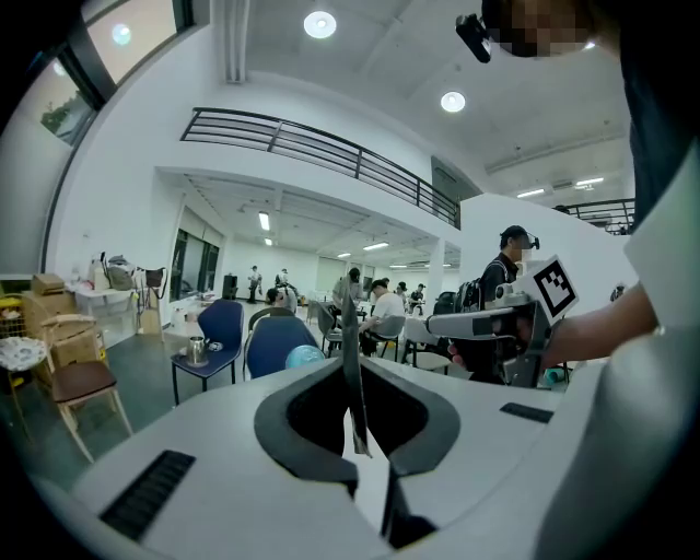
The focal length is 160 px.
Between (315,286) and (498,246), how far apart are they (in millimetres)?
6594

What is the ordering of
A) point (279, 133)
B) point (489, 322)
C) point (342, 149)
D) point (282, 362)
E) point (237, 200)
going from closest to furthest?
point (489, 322), point (282, 362), point (279, 133), point (342, 149), point (237, 200)

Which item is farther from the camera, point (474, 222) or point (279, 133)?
point (474, 222)

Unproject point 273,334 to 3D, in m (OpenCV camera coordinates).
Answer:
(-0.480, 0.356, 0.957)

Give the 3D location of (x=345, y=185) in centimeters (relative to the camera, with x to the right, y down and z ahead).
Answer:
(-9.0, -161.2, 265.2)

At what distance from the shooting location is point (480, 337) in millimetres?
143

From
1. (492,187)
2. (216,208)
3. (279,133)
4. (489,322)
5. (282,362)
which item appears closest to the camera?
(489,322)

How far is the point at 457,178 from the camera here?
5.961 m

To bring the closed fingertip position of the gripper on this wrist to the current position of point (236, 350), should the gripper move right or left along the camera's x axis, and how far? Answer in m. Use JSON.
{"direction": "left", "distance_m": 0.949}

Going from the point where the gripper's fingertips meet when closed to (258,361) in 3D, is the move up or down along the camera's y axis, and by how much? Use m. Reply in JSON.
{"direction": "down", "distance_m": 0.444}

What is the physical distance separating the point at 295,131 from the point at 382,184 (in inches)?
81.06

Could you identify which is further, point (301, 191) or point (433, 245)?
point (433, 245)

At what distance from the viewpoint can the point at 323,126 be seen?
2.717 metres

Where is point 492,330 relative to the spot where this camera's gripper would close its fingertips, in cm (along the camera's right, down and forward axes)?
(14.1, 0.2, 2.7)

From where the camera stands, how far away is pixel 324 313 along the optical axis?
6.442 ft

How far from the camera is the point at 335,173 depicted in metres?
2.562

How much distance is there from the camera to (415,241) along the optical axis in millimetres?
4934

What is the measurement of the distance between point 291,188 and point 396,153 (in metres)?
2.988

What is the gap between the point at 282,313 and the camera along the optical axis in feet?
6.703

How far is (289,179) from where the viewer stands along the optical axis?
2.267m

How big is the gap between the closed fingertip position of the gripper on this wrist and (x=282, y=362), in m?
1.067

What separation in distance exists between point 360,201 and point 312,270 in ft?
15.894

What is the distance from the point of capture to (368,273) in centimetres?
710.4

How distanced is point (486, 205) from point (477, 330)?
16.995 feet

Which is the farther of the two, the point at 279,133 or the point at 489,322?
the point at 279,133

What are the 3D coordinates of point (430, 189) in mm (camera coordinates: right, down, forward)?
(2274, -2506, 4098)

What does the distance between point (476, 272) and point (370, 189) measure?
3.259 metres
